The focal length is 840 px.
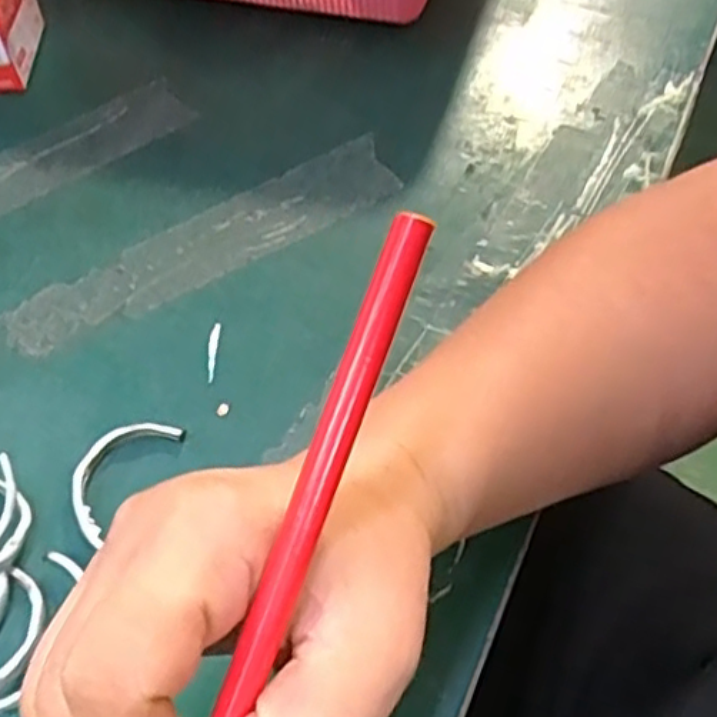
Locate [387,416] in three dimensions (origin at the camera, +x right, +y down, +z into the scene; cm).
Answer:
(0.8, 1.7, 24.0)

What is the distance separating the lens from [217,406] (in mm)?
342

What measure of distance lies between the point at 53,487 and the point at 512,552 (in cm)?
17.5

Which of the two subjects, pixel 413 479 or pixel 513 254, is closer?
pixel 413 479

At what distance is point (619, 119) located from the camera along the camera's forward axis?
44.8cm

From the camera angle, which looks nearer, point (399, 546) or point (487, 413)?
point (399, 546)

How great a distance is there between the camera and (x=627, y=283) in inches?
11.32

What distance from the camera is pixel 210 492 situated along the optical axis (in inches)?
7.00

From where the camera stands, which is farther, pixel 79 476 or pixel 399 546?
pixel 79 476

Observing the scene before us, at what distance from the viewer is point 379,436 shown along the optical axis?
23.0 cm

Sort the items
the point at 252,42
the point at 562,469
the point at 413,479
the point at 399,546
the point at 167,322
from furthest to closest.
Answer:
1. the point at 252,42
2. the point at 167,322
3. the point at 562,469
4. the point at 413,479
5. the point at 399,546

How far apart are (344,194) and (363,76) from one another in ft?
0.296

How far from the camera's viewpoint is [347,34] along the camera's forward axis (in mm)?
487

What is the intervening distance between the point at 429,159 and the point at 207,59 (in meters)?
0.148

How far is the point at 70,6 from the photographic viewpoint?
510 millimetres

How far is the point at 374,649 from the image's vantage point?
17.9cm

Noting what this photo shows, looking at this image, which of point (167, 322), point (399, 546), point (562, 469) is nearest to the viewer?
point (399, 546)

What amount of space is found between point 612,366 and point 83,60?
36.9 centimetres

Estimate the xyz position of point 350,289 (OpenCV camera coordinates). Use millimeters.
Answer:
(-4, -31, 384)

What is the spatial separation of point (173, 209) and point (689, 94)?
0.910 ft

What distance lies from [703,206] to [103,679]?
0.830 feet

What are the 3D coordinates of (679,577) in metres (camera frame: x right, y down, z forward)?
(0.153, 0.106, 0.417)

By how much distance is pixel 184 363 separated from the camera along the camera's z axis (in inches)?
13.96
